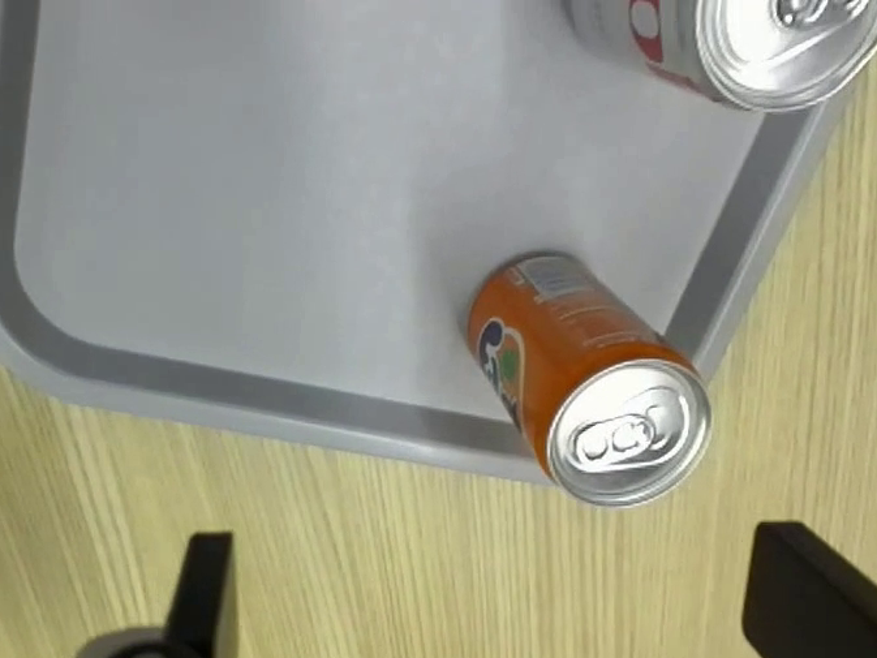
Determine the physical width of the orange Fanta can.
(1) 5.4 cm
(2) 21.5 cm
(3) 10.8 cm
1
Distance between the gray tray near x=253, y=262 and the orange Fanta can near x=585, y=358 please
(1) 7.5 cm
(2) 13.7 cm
2
